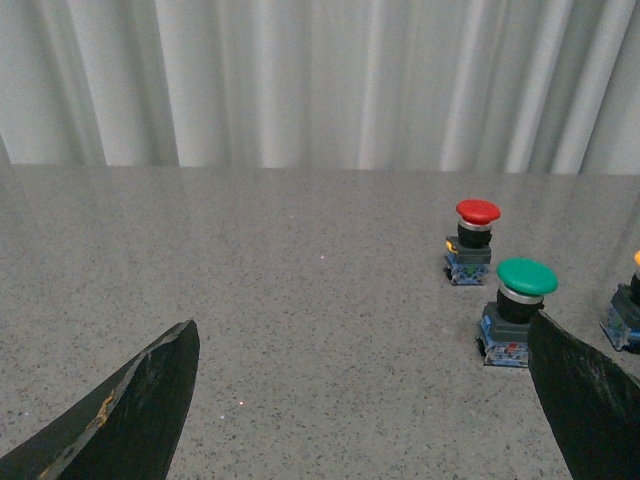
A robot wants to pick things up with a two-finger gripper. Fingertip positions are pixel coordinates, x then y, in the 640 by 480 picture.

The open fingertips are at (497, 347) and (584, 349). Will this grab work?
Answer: No

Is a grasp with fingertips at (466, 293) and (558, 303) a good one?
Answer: Yes

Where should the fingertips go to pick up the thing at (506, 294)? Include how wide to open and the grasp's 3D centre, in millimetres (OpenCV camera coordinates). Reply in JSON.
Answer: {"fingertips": [[473, 294], [563, 322]], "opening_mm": 59, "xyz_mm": [138, 43, 277]}

